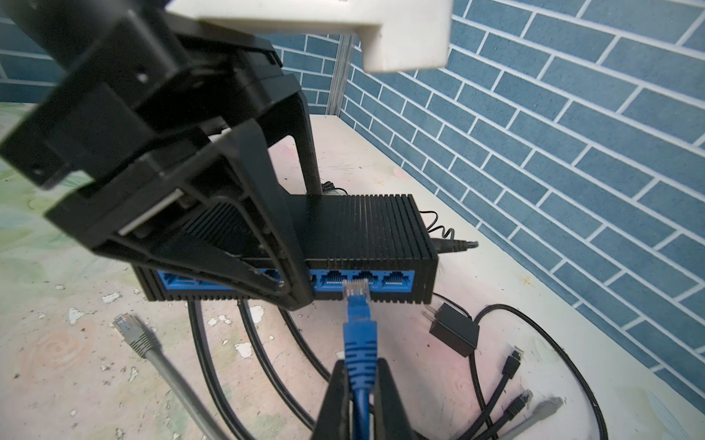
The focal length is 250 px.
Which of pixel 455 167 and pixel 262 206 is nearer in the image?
pixel 262 206

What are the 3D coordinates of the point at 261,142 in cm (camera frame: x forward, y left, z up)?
(8.0, 3.1, 2.6)

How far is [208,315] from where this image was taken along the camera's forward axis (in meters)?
0.245

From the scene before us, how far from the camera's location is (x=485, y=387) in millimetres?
279

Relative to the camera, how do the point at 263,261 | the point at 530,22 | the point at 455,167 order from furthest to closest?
the point at 455,167 > the point at 530,22 > the point at 263,261

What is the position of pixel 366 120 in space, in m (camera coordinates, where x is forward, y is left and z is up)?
(0.742, -0.024, 0.308)

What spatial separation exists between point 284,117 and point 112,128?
0.291 ft

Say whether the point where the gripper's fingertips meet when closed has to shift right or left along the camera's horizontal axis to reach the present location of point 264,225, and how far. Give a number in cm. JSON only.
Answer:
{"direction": "left", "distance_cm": 3.3}

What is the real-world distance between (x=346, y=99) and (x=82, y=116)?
2.646 ft

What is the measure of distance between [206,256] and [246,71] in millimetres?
68

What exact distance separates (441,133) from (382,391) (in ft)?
1.950

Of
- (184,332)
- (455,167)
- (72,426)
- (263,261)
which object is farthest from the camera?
(455,167)

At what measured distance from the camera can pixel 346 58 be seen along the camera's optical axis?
726mm

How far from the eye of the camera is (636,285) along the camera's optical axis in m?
0.391

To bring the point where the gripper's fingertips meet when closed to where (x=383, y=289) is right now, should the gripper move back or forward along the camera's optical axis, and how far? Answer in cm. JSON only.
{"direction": "forward", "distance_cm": 2.6}

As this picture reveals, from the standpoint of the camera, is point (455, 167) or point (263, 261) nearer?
point (263, 261)

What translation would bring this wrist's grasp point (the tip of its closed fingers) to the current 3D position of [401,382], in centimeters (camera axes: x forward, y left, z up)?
(16.1, -4.5, -9.6)

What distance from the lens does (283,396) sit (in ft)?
0.701

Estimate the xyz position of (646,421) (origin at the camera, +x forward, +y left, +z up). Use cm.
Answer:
(31.2, -36.6, -22.6)

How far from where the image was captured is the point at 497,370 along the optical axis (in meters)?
0.301

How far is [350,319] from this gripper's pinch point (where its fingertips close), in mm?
18

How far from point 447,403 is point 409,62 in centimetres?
28.6

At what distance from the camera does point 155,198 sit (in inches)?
2.78

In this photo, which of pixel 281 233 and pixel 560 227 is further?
pixel 560 227

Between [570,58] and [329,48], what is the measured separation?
563 mm

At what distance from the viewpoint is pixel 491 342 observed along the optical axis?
12.87 inches

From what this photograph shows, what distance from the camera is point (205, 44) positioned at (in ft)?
0.247
